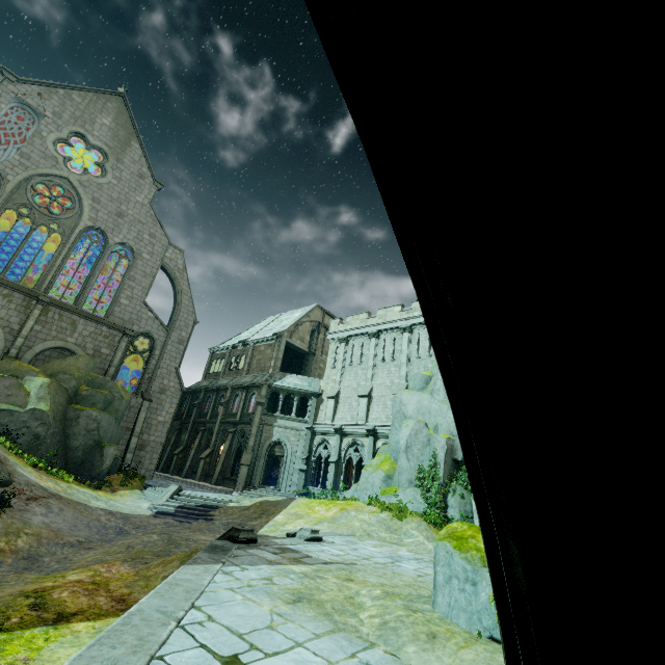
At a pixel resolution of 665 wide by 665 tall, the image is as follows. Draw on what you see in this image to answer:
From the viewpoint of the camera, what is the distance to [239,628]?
14.7ft

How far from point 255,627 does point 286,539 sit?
706 centimetres

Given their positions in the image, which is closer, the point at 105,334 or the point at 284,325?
the point at 105,334

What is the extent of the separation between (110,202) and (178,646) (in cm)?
3275

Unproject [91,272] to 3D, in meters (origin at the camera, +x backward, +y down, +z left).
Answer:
(-25.98, -4.67, 18.80)

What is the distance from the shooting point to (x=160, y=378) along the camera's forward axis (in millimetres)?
28734

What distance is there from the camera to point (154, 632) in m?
3.95

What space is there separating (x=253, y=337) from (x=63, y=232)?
19.0 m

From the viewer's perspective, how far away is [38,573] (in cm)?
873

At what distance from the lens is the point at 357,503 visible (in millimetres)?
19156

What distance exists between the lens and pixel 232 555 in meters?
8.13

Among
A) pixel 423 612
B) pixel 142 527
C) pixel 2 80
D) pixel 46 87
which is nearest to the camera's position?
pixel 423 612

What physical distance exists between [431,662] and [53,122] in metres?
37.2

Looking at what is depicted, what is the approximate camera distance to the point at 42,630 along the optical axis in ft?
17.7

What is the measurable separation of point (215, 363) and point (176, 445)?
32.5 feet

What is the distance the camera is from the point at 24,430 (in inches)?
699

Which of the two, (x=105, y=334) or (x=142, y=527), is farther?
(x=105, y=334)

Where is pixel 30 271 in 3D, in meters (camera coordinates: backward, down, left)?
(-50.91, -9.31, 46.21)

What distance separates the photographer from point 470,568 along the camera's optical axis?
17.8ft

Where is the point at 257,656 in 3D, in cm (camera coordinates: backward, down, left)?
(-387, 377, 88)

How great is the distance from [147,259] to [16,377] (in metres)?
14.0

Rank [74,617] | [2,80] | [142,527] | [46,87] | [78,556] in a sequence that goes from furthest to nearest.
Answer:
[46,87], [2,80], [142,527], [78,556], [74,617]

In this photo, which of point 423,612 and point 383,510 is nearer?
point 423,612
